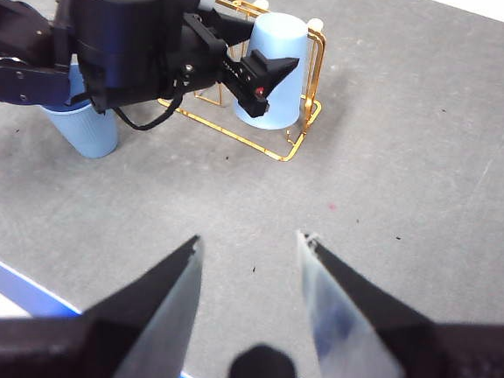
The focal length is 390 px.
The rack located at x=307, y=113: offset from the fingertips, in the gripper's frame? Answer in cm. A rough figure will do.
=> Go 7 centimeters right, 5 centimeters down and 42 centimeters forward.
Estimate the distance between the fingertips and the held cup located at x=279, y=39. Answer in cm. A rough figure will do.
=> 26 centimeters away.
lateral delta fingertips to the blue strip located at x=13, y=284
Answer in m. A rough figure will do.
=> Around 0.27 meters left.
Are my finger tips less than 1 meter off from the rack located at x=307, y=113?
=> yep
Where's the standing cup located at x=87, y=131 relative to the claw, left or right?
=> Left for the standing cup located at x=87, y=131.
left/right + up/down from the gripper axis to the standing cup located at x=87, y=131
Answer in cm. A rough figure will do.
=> Shift 21 centimeters left and 6 centimeters down.
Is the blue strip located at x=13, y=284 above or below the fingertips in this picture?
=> In the picture, the blue strip located at x=13, y=284 is below the fingertips.
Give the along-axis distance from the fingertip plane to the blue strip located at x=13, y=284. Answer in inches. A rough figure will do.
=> 10 inches along the approach axis.
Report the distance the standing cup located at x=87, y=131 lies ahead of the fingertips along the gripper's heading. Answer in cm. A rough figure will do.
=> Looks like 35 centimeters.
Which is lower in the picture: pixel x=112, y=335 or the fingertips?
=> Pixel x=112, y=335 is lower in the picture.
